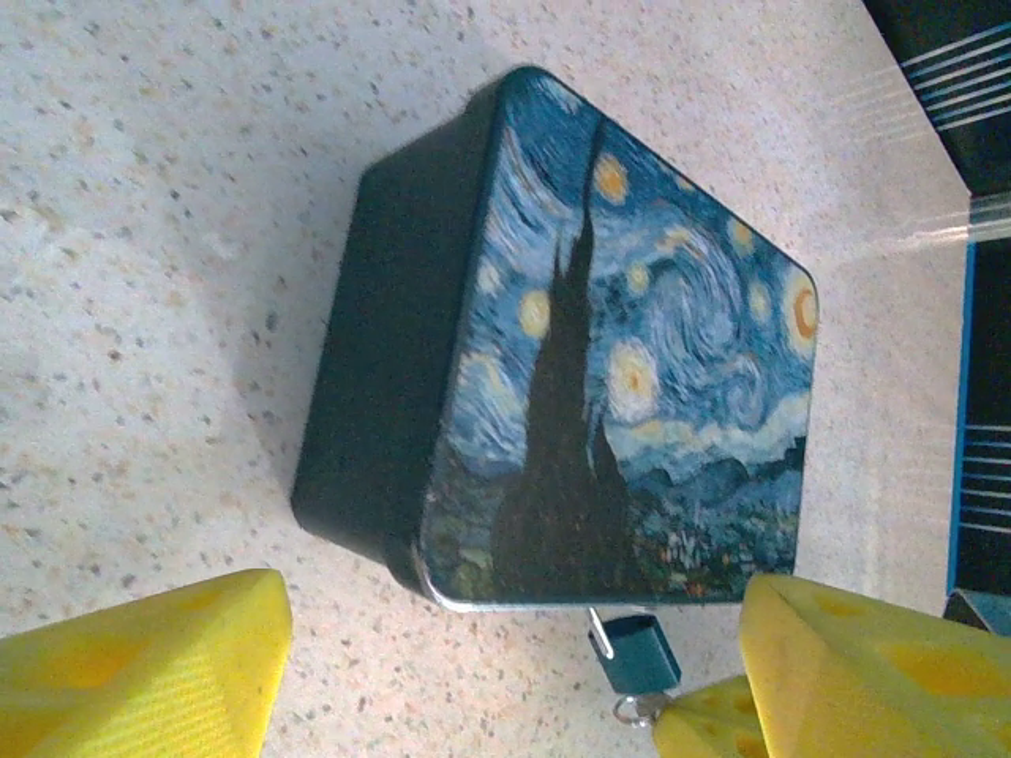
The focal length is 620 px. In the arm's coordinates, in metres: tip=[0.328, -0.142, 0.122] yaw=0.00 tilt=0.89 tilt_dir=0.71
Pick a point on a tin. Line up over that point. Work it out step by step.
Tin: pixel (632, 348)
Where the gripper would land: (251, 512)
Error right in the picture ≈ 0.074 m
Error up in the picture ≈ 0.047 m
Picture right, in the arm's axes = (cos(yaw), sin(yaw)) = (cos(0.00), sin(0.00)) = (1.000, 0.000)
Picture up, in the arm's axes = (-sin(yaw), cos(yaw)) = (0.000, 1.000)
Move = error right × picture right + error up × picture up = 0.074 × (1.000, 0.000) + 0.047 × (0.000, 1.000) = (0.074, 0.047) m
New position = tip + move = (0.328, -0.142) + (0.074, 0.047) = (0.402, -0.095) m
Distance to move = √(0.074² + 0.047²) = 0.088 m
Lined up before the move (within 0.02 m)? 0.088 ≥ 0.02, so no
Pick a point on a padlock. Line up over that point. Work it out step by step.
Padlock: pixel (638, 648)
Where the gripper would land: (251, 512)
Error right in the picture ≈ 0.111 m
Error up in the picture ≈ -0.051 m
Picture right, in the arm's axes = (cos(yaw), sin(yaw)) = (cos(0.00), sin(0.00)) = (1.000, 0.000)
Picture up, in the arm's axes = (-sin(yaw), cos(yaw)) = (0.000, 1.000)
Move = error right × picture right + error up × picture up = 0.111 × (1.000, 0.000) + (-0.051) × (0.000, 1.000) = (0.111, -0.051) m
New position = tip + move = (0.328, -0.142) + (0.111, -0.051) = (0.439, -0.193) m
Distance to move = √(0.111² + (-0.051)²) = 0.122 m
Lined up before the move (within 0.02 m)? 0.122 ≥ 0.02, so no
